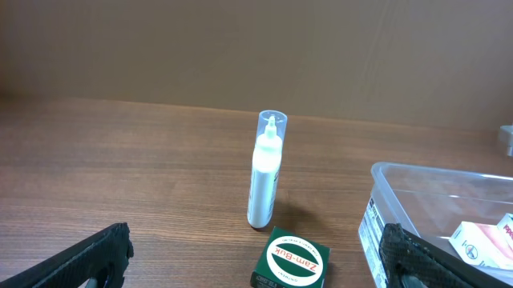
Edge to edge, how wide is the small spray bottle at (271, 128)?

approximately 2.8 cm

